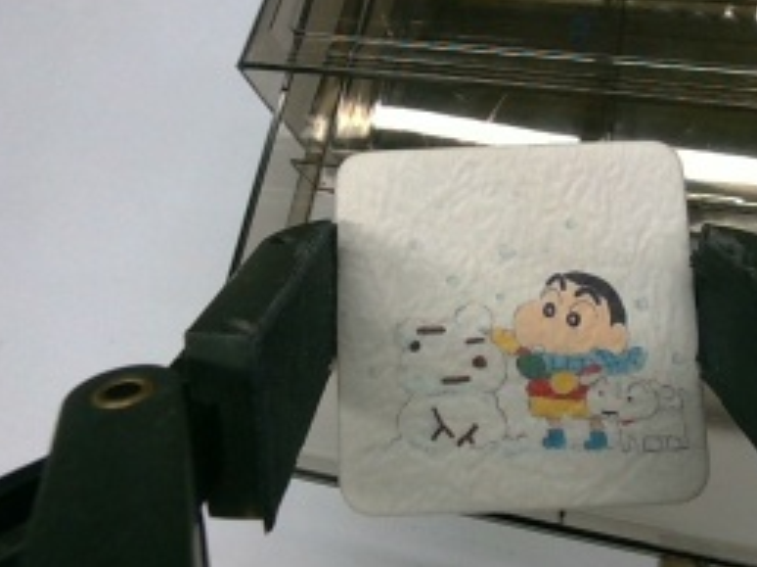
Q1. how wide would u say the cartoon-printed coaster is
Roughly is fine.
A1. Just about 54 mm.

